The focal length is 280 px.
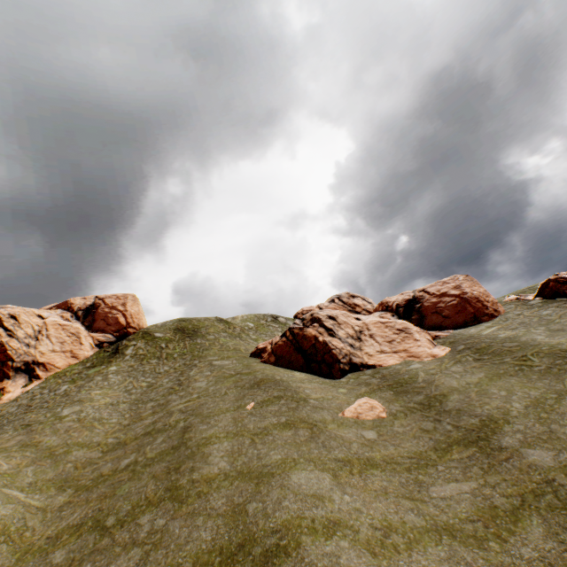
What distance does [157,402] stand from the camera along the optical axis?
2345 centimetres

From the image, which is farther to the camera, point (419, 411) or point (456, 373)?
point (456, 373)

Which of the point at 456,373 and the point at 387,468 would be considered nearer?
the point at 387,468

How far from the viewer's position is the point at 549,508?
8.78m

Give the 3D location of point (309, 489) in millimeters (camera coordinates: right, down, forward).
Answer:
(983, 7748, 10664)

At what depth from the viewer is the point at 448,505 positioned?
9.81 meters

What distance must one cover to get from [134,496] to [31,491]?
20.8ft

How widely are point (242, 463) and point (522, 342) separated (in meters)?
19.4

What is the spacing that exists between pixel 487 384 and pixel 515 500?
24.9 feet

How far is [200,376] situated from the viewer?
2717cm

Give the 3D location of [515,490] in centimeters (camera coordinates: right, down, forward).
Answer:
(790, 706, 967)

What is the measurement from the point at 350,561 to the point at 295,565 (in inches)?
60.3

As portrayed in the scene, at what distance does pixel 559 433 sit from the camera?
1119 cm

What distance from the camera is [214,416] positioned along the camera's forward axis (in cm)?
1792

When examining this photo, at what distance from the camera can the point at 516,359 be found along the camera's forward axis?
1734 cm

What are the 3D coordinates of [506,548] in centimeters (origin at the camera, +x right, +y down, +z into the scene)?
(636, 757, 809)

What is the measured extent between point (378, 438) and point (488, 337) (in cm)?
1393

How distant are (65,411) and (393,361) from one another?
26.5m

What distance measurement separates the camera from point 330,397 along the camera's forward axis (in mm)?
19094

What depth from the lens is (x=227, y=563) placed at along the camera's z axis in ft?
28.1

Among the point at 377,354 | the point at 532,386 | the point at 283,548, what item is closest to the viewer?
the point at 283,548

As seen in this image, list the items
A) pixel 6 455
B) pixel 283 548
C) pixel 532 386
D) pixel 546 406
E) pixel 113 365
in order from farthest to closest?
pixel 113 365 → pixel 6 455 → pixel 532 386 → pixel 546 406 → pixel 283 548
